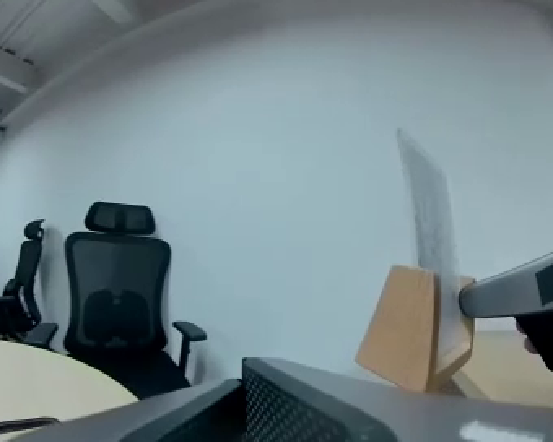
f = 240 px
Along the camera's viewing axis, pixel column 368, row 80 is 1.06 meters out.
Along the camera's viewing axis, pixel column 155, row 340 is 0.99 meters out.
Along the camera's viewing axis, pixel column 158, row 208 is 1.22 meters out.
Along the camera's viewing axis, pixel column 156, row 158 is 1.27 meters out.
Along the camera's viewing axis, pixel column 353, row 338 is 0.93 meters out.
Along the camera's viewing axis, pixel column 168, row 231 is 1.19 meters out.
